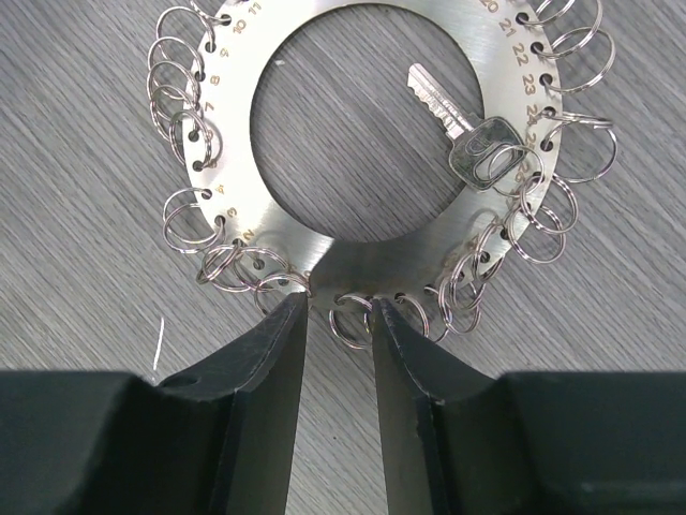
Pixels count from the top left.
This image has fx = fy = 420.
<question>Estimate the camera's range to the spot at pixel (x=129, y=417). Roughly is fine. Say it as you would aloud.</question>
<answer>Four centimetres.</answer>
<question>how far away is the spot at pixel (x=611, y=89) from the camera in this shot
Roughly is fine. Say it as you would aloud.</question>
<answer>Fourteen centimetres.</answer>
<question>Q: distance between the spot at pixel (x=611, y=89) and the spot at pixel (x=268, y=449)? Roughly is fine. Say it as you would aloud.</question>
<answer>Sixteen centimetres.</answer>
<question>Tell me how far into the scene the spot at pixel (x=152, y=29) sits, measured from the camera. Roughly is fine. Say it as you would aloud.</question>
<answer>Sixteen centimetres.</answer>
